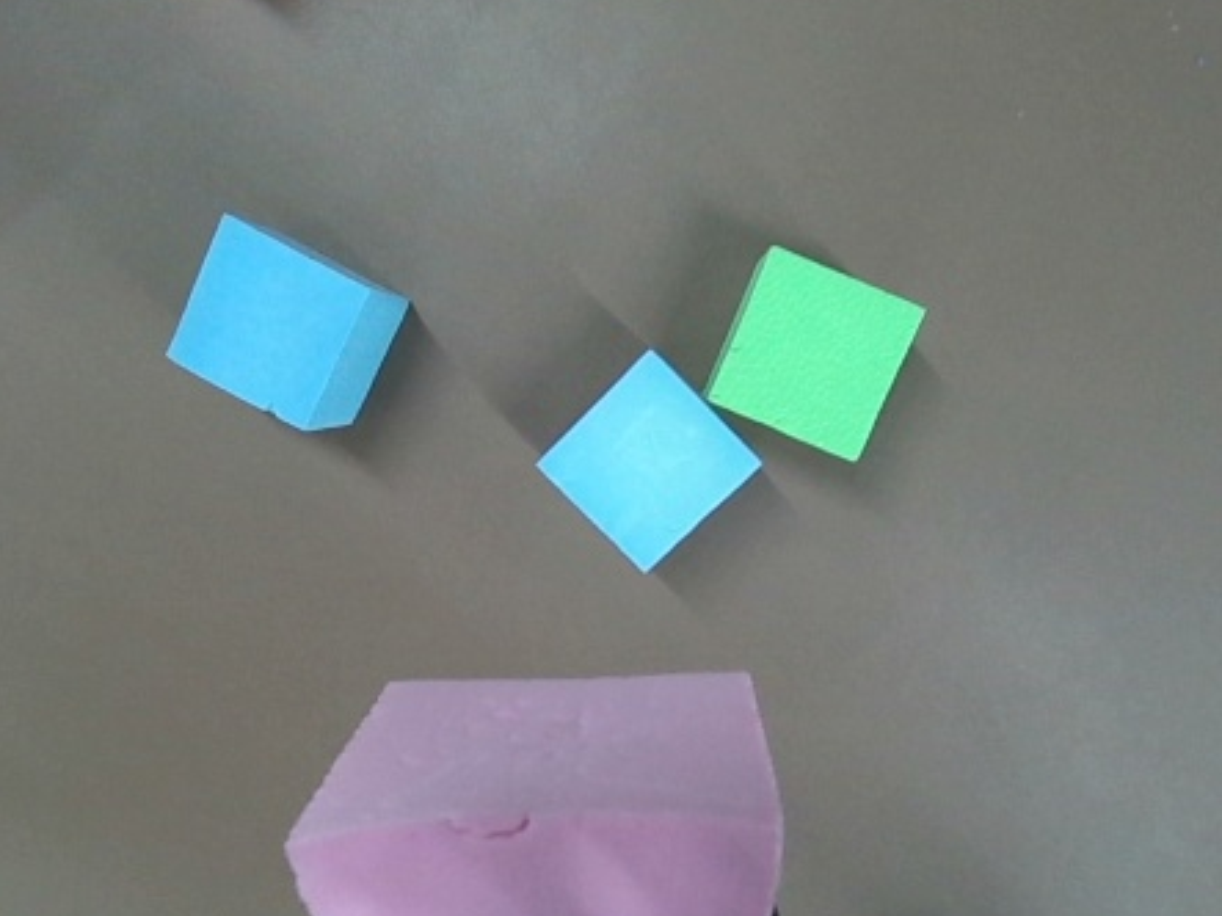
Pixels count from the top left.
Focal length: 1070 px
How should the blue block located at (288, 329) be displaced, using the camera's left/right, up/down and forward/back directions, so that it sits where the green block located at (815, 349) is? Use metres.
0.194 m right, 0.010 m down, 0.011 m back
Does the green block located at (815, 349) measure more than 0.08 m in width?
no
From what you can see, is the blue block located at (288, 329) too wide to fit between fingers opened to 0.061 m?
yes
